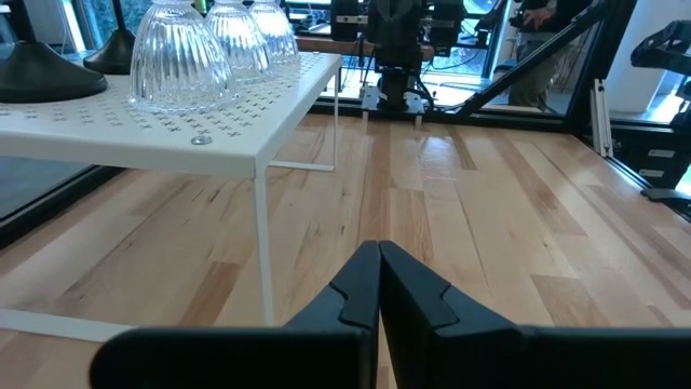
Which of the spot at pixel (380,153) and the spot at pixel (354,184) is at the front, depth-wise? Answer in a sentence. Looking at the spot at pixel (380,153) and the spot at pixel (354,184), the camera sits closer to the spot at pixel (354,184).
Distance from camera: which is greater, the spot at pixel (14,253) or the spot at pixel (109,316)? Answer in a sentence. Between the spot at pixel (14,253) and the spot at pixel (109,316), the more distant from the lens is the spot at pixel (14,253).
What's the depth to the spot at pixel (656,294)? Answer in a sentence. Measured from the camera, the spot at pixel (656,294) is 31.8 cm away.
How far back from the lens is the spot at pixel (520,118)? Answer in a sentence. Looking through the camera, the spot at pixel (520,118) is about 72.3 cm away.
How far does the spot at pixel (383,133) lie from the point of view of this shot? Answer in a sentence. From the lens, the spot at pixel (383,133) is about 65.5 cm away.
